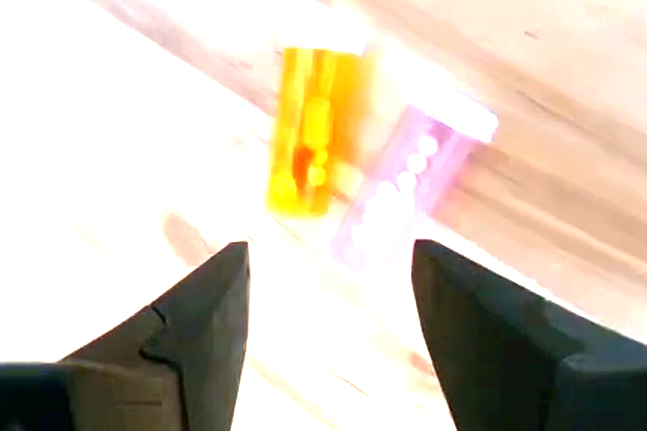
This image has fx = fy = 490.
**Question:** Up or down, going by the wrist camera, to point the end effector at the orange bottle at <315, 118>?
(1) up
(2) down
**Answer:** (1)

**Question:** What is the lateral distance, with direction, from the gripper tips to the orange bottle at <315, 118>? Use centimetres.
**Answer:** Left: 0.3 cm

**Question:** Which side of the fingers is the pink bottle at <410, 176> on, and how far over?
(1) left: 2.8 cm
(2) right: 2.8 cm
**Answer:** (2)

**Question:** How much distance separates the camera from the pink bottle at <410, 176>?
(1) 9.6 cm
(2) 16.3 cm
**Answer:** (2)

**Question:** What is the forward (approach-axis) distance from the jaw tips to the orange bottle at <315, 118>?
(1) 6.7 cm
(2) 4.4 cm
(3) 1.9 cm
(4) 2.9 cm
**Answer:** (1)

